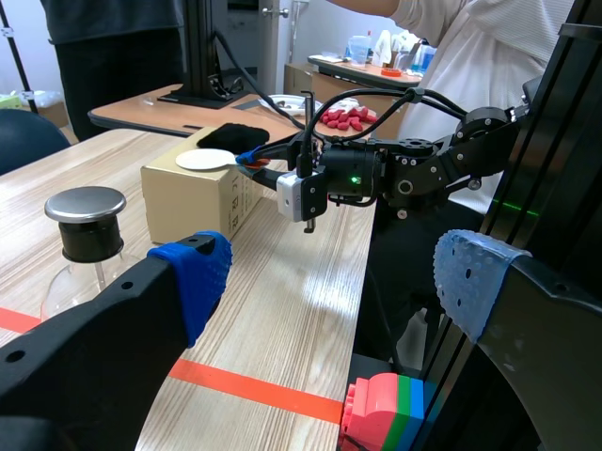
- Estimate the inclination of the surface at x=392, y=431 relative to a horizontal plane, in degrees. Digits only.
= 88
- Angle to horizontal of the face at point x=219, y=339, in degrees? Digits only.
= 0
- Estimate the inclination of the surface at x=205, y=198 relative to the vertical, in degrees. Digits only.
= 1
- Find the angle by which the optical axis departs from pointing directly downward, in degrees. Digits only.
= 58
